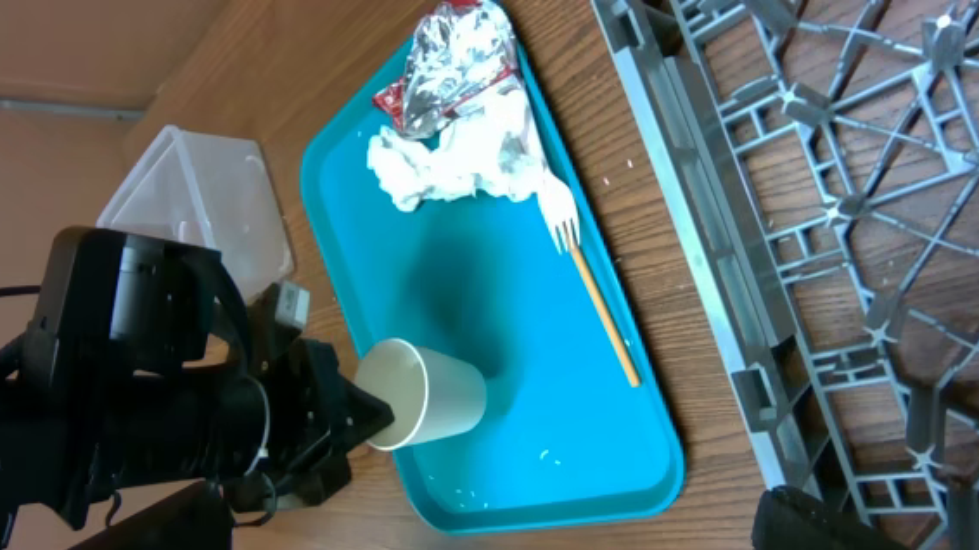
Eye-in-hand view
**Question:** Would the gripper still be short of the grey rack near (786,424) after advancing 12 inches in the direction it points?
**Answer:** No.

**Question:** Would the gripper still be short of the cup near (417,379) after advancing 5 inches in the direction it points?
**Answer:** Yes.

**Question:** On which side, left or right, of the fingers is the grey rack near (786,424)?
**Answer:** I'd say right.

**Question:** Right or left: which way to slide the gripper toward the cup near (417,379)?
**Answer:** Left, judging by the image.

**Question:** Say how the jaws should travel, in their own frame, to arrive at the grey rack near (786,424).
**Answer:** Shift 5.6 inches right, 3.6 inches down and 6.0 inches forward.

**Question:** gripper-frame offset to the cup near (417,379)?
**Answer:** The TCP reaches the cup near (417,379) after a tool-frame translation of 2.1 inches left, 5.5 inches down and 10.6 inches forward.

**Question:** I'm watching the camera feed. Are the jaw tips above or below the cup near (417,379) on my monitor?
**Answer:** In the shot, the jaw tips are below the cup near (417,379).

